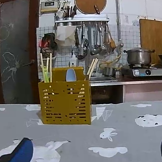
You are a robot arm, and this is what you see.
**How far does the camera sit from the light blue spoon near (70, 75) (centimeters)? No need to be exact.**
Somewhere near 51 centimeters.

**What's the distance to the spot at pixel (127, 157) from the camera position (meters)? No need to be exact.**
Somewhere near 0.27 meters.

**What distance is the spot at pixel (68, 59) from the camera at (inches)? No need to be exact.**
It's 69 inches away.

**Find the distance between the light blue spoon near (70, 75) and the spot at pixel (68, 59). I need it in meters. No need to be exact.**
~1.26 meters

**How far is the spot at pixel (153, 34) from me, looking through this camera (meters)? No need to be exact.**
The spot at pixel (153, 34) sits about 1.73 meters away.

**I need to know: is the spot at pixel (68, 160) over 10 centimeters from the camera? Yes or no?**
Yes.

